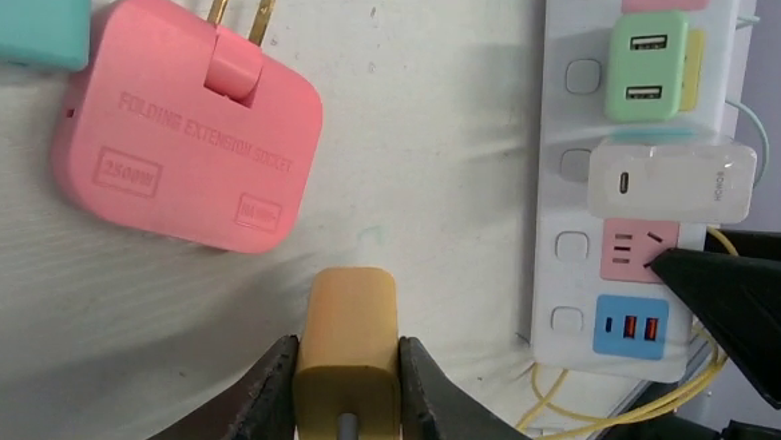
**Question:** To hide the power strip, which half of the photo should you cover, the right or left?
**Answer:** Right.

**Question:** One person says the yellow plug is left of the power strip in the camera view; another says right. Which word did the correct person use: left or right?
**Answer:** Left.

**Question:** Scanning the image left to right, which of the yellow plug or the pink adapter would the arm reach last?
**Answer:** The yellow plug.

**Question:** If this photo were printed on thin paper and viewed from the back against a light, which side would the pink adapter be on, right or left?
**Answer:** Right.

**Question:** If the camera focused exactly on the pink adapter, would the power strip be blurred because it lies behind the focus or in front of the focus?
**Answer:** Behind the focus.

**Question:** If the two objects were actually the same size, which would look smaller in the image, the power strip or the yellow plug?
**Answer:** The power strip.

